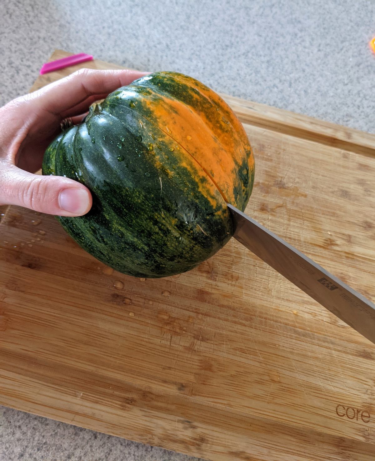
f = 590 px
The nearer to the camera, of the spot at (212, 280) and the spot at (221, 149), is the spot at (221, 149).
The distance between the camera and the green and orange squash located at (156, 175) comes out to 12.8 inches.
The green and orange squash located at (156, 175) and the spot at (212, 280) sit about 4.3 inches from each other.
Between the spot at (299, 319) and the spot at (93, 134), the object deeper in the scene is the spot at (299, 319).
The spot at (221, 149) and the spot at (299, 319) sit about 5.3 inches from each other.
